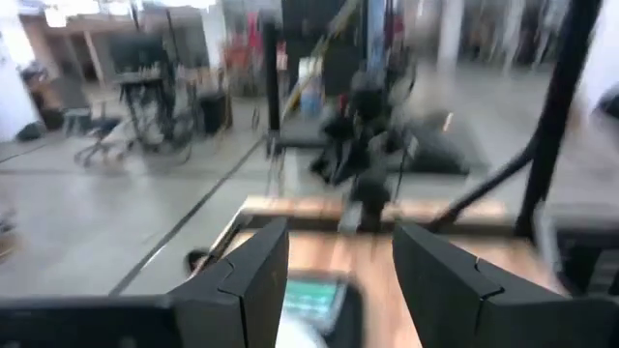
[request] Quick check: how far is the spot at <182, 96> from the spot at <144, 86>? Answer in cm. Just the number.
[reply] 51.9
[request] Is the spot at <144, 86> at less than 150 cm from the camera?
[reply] no
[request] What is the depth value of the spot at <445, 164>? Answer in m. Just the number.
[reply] 0.992
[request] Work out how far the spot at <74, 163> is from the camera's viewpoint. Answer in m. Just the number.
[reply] 3.829
